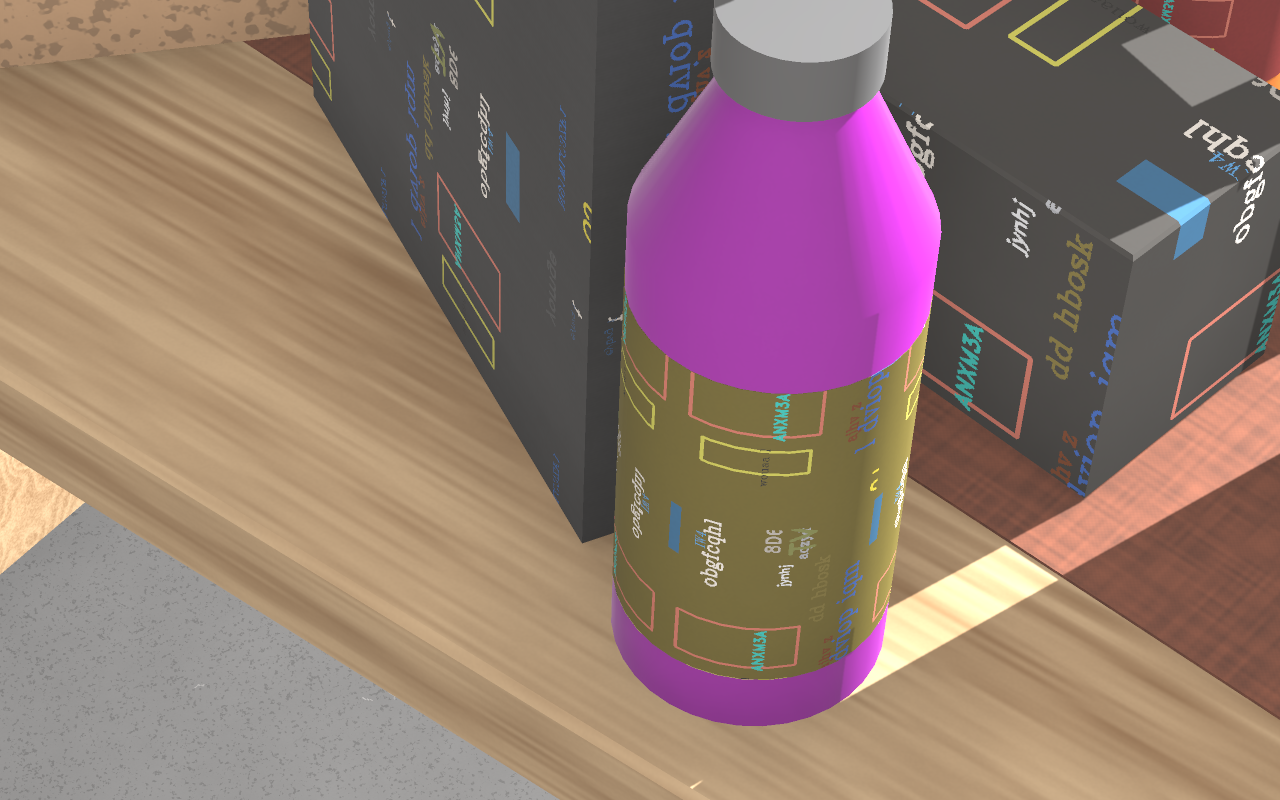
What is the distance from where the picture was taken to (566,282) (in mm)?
603

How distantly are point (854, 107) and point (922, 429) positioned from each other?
165 millimetres

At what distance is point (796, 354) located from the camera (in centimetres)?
53.9

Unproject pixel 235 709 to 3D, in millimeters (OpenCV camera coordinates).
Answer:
(-205, 157, 1562)

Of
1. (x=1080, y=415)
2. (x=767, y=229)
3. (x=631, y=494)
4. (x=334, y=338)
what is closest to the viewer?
(x=767, y=229)

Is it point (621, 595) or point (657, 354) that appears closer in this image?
point (657, 354)

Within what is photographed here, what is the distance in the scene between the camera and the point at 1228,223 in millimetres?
633

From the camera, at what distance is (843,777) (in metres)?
0.608

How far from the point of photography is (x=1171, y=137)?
632mm

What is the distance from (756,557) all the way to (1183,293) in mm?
119

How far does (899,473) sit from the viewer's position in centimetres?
58.3

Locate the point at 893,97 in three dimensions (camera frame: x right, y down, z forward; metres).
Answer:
(0.052, -0.062, 0.638)

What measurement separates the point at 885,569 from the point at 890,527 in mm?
13

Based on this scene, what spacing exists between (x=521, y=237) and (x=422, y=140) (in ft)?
0.181

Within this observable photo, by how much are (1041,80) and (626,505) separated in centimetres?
13.2

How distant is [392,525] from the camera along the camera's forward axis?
25.55 inches

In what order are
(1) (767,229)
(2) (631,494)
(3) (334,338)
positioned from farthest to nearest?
(3) (334,338), (2) (631,494), (1) (767,229)

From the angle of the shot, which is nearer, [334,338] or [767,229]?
[767,229]

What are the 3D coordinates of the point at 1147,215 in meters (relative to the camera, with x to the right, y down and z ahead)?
(0.101, -0.037, 0.616)

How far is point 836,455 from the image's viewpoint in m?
0.561

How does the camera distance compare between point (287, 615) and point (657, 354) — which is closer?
point (657, 354)

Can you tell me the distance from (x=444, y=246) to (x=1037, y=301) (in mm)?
131

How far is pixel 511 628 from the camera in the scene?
0.631 metres
